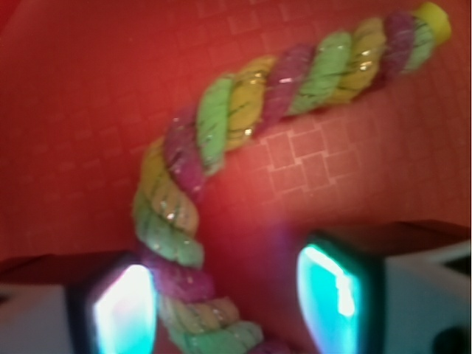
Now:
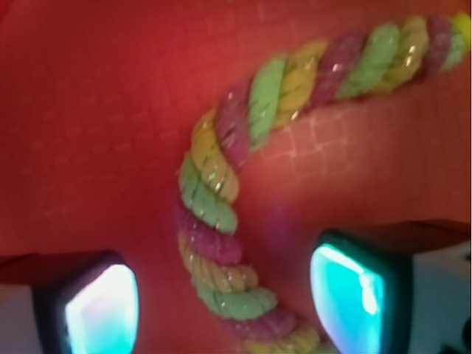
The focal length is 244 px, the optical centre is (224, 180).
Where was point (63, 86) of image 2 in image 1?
[73, 86]
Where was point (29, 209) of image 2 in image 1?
[26, 223]
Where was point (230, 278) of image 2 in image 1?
moved
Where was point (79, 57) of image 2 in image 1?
[92, 56]
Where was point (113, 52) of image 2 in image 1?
[130, 51]
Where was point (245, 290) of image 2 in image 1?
moved
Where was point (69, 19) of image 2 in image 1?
[83, 18]
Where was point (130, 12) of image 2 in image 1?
[150, 12]
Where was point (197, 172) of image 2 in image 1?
moved
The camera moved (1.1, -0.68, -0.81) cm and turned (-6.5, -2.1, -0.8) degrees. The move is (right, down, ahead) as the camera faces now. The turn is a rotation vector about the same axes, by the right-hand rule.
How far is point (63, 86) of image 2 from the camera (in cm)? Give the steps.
In image 1: (73, 86)
Lens distortion: too large to triangulate
Estimated depth ≈ 8.3 cm
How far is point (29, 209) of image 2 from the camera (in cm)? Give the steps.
In image 1: (26, 223)
Lens distortion: too large to triangulate
Estimated depth ≈ 9.0 cm
